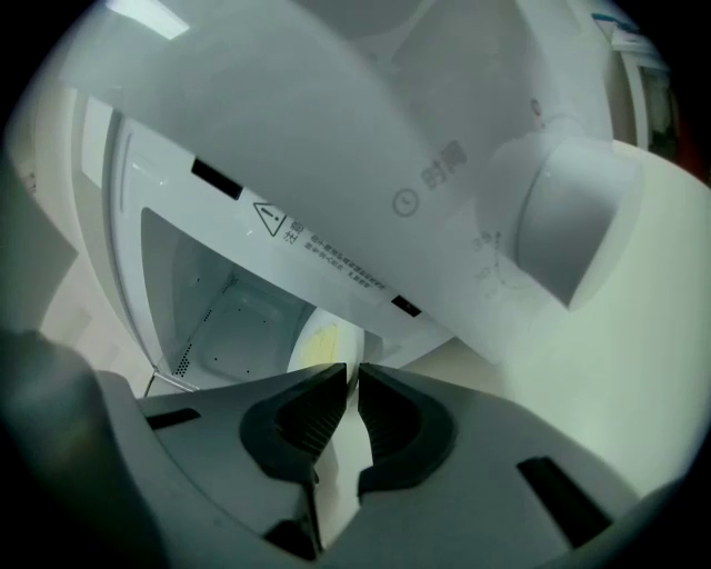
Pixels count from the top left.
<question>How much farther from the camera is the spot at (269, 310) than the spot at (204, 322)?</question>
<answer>15 cm</answer>
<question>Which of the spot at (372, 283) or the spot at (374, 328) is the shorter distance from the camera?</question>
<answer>the spot at (372, 283)</answer>
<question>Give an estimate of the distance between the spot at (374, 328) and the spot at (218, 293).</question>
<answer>38 cm</answer>
